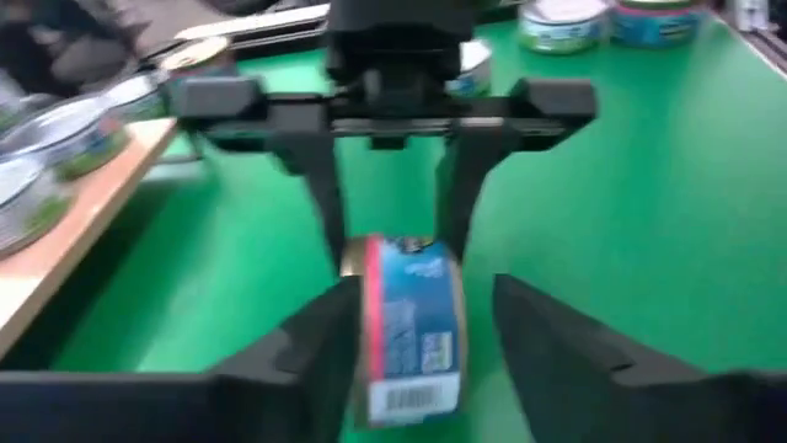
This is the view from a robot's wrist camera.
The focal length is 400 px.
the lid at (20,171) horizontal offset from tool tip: 278 mm to the left.
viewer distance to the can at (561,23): 384 mm.
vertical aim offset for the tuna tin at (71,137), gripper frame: 14 mm up.
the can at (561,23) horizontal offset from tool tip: 149 mm to the right.
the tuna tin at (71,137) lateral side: Left.
